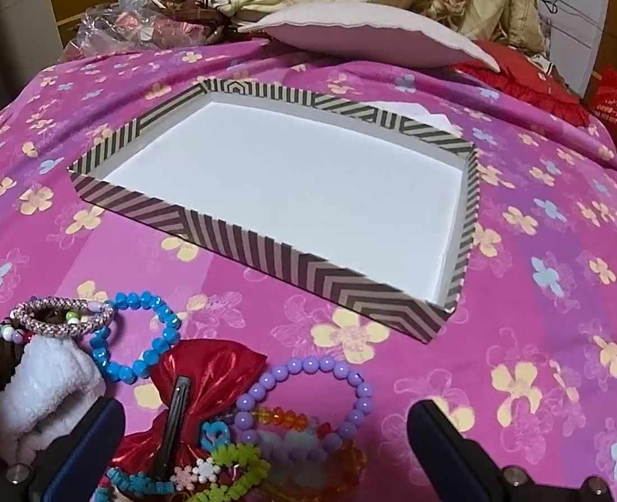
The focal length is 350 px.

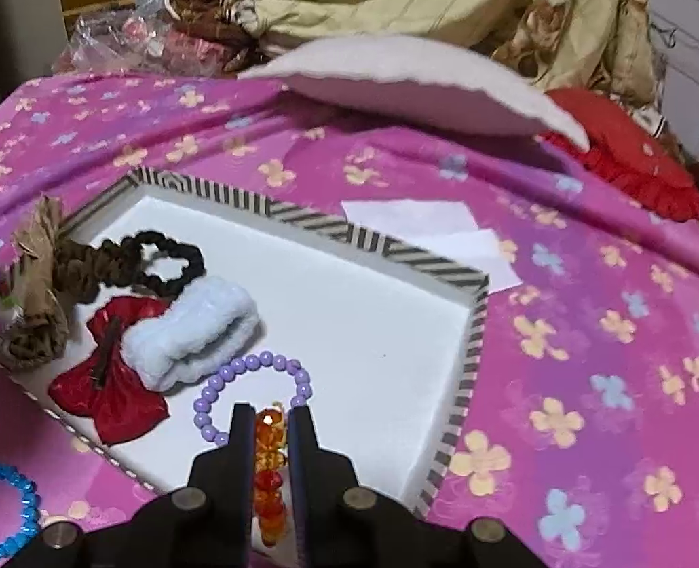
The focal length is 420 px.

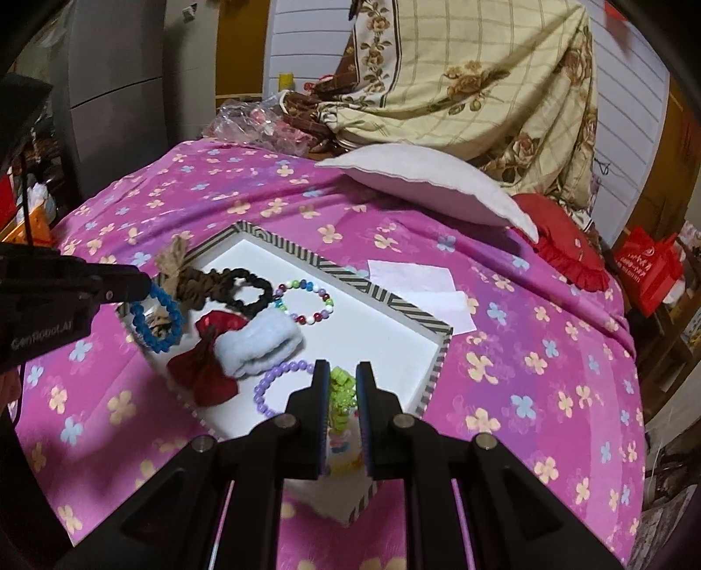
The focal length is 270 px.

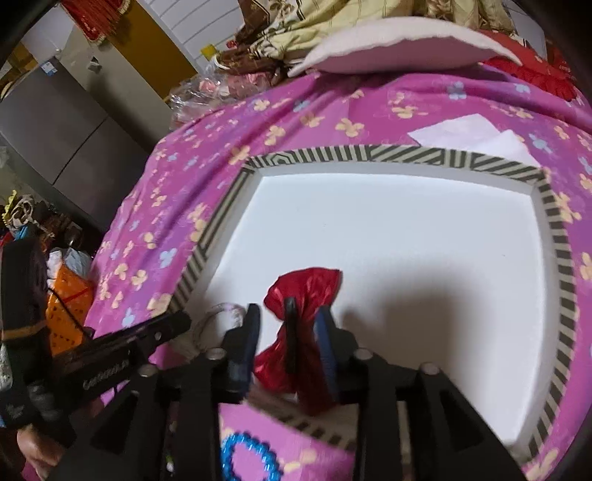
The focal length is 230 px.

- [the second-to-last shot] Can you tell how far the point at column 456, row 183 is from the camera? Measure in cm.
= 40.1
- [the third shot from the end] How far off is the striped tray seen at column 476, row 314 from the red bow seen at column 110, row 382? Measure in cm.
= 24.4
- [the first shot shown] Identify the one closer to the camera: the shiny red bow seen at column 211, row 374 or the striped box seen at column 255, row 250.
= shiny red bow
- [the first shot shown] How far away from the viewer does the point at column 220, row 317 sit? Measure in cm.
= 20.4
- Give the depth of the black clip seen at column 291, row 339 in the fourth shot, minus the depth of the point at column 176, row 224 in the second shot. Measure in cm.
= -19.6
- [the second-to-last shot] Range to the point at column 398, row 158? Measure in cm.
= 43.8
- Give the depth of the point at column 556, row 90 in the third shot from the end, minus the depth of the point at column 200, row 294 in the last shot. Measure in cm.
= 47.2
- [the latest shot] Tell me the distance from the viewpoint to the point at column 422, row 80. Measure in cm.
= 22.8
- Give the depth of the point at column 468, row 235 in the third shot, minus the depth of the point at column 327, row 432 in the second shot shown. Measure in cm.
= 22.9
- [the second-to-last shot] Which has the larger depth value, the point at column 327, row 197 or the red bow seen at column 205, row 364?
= point at column 327, row 197
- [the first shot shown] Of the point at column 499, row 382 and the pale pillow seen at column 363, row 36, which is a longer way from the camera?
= pale pillow seen at column 363, row 36
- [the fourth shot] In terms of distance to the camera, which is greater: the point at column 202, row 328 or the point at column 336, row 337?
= point at column 202, row 328
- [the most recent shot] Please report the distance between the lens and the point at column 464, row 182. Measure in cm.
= 15.5
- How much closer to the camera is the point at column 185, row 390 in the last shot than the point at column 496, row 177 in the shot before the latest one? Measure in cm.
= 66.4
